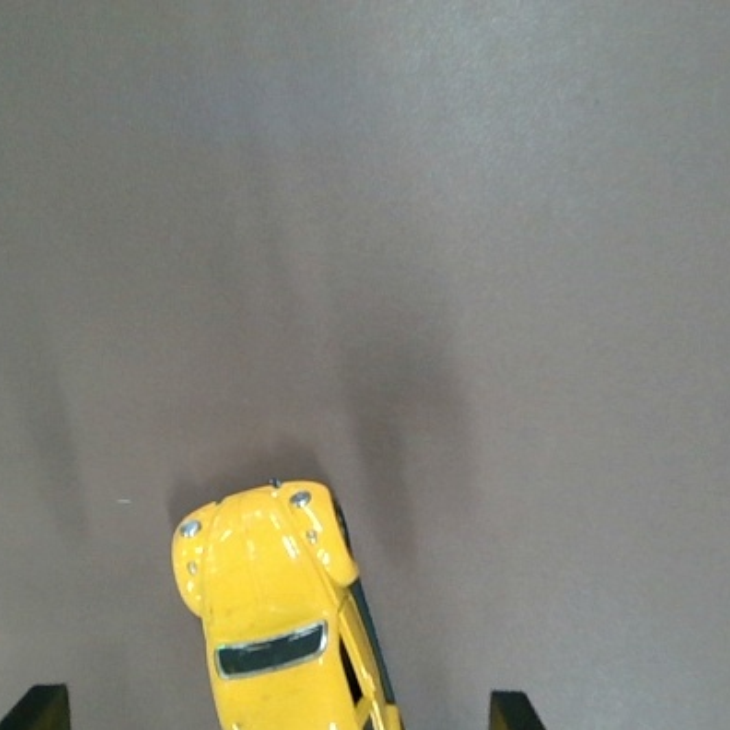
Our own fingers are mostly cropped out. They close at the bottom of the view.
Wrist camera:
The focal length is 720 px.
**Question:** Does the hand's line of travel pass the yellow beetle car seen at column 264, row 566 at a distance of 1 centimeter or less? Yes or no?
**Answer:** no

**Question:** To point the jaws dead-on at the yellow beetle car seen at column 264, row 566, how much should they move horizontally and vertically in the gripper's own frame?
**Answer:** left by 0.7 cm, then up by 2.6 cm

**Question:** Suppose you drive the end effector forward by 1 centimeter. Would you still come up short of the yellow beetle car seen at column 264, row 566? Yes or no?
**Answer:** yes

